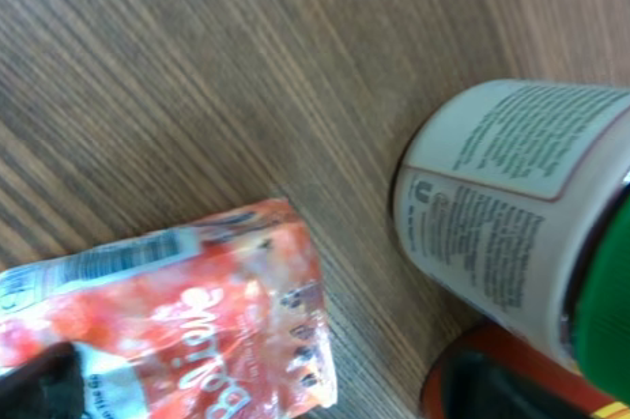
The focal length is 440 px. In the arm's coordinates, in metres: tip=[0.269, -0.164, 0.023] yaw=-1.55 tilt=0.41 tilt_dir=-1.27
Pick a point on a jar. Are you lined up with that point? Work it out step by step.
Jar: pixel (549, 184)
Where the gripper would land: (255, 354)
Error right in the picture ~ 0.057 m
Error up in the picture ~ 0.040 m
Picture right, in the arm's axes = (cos(yaw), sin(yaw)) = (cos(-1.55), sin(-1.55)) = (0.021, -1.000)
Picture up, in the arm's axes = (-sin(yaw), cos(yaw)) = (1.000, 0.021)
Move = error right * picture right + error up * picture up = 0.057 * (0.021, -1.000) + 0.040 * (1.000, 0.021) = (0.041, -0.056) m
Target = tip + move = (0.269, -0.164) + (0.041, -0.056) = (0.310, -0.220) m
Length of the move = sqrt(0.041**2 + (-0.056)**2) = 0.069 m
Lined up (within 0.02 m)? 0.069 >= 0.02, so no
